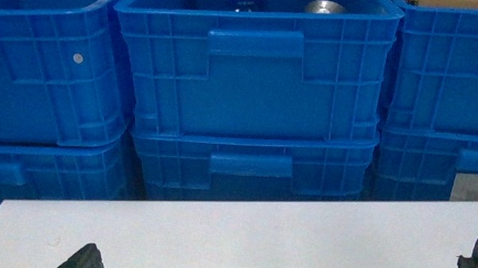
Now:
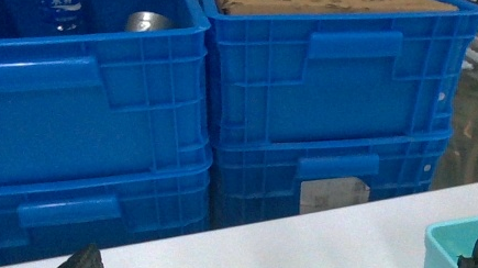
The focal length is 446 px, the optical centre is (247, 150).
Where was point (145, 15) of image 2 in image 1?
[323, 3]
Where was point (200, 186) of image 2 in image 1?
[365, 161]
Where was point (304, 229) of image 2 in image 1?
[464, 214]
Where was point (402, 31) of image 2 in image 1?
out of view
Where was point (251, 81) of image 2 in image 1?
[428, 70]
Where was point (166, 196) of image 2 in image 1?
[333, 165]
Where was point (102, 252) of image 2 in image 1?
[278, 204]
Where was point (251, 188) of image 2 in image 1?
[406, 172]
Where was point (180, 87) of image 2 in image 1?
[368, 67]
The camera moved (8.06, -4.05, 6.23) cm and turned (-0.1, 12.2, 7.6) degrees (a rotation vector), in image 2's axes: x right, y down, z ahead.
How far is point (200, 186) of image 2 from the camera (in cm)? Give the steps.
Match in image 1: (365, 161)
Lens distortion: small
Corrected for the turn = (365, 161) rotated by (0.1, -12.2, -7.6) degrees = (268, 151)
Disparity in x = 268 − 200 = 68 px
Pixels from centre = 268 − 247 = 21 px
Depth = (focal length × move right − pixels from centre × move ahead) / disparity = (446 × 8.06 − 21 × 6.23) / 68 = (3594.76 − 130.83) / 68 = 3463.93 / 68 = 50.9 cm
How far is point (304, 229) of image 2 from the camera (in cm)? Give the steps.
Match in image 1: (464, 214)
Lens distortion: small
Corrected for the turn = (464, 214) rotated by (0.1, -12.2, -7.6) degrees = (362, 187)
Disparity in x = 362 − 304 = 58 px
Pixels from centre = 362 − 247 = 115 px
Depth = (focal length × move right − pixels from centre × move ahead) / disparity = (446 × 8.06 − 115 × 6.23) / 58 = (3594.76 − 716.45) / 58 = 2878.31 / 58 = 49.6 cm
